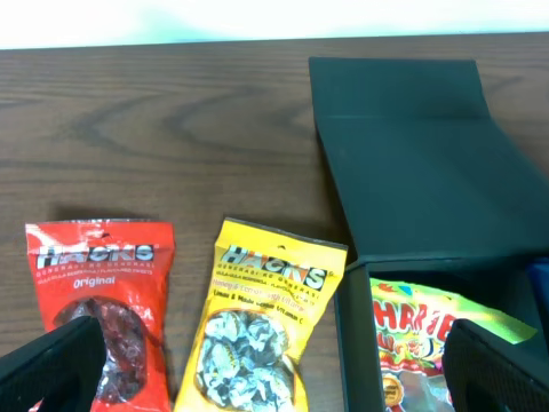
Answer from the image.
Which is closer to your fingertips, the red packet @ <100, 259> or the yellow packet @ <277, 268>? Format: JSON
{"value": "yellow packet"}
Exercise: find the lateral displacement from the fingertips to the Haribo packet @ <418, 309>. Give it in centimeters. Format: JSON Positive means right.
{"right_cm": 11.9}
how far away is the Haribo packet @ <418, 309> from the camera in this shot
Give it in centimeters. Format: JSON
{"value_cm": 30.2}
